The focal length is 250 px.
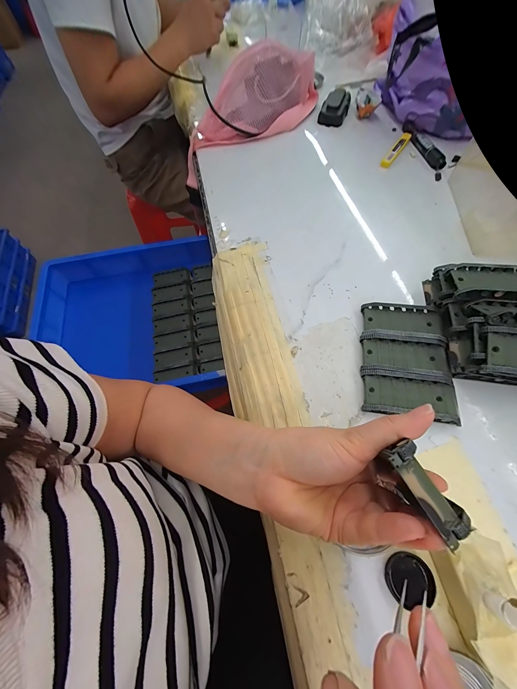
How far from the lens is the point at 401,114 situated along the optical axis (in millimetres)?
487

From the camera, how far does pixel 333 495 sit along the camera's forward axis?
0.17m

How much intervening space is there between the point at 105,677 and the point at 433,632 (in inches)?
6.86

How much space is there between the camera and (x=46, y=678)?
12.1 cm

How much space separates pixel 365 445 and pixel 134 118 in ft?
2.94

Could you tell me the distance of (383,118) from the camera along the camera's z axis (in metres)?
0.51

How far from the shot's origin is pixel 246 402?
26.7 centimetres

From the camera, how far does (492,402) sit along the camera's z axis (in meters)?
0.26

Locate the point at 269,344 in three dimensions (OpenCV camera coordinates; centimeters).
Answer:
(1.3, 0.0, 29.4)

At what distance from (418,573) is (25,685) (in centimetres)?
25.6

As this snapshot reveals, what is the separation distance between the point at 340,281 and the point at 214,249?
0.20 metres

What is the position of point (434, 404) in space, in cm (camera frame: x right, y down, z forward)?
(17.9, 6.1, 25.2)

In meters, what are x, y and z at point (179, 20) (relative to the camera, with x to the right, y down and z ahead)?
(-0.177, -0.723, 0.553)

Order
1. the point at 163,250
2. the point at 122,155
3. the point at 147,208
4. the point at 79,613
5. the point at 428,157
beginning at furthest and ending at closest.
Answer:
the point at 147,208 > the point at 122,155 > the point at 163,250 > the point at 428,157 > the point at 79,613

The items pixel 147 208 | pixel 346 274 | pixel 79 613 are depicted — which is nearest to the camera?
pixel 79 613

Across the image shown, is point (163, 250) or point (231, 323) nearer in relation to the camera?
point (231, 323)

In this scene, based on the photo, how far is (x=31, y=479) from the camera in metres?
0.14

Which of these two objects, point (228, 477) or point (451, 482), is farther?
point (451, 482)

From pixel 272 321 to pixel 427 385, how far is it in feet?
0.60

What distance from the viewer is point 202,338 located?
22.23 inches

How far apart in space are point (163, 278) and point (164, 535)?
56.2cm

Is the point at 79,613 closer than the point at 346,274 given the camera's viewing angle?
Yes

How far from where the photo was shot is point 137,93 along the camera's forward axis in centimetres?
58.8
